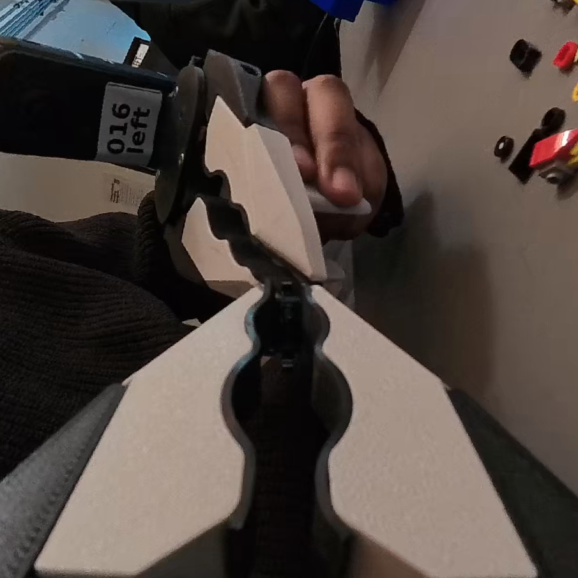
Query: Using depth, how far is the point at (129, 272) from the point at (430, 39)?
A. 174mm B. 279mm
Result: B
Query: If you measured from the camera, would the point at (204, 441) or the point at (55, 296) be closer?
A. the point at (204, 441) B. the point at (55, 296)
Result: A
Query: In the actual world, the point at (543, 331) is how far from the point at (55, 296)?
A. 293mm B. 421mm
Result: A
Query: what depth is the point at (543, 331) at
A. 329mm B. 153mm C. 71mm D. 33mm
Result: B
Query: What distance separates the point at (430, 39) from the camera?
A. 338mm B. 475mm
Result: A
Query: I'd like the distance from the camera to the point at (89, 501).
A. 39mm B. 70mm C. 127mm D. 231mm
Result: B
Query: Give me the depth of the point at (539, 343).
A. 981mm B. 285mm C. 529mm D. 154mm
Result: D
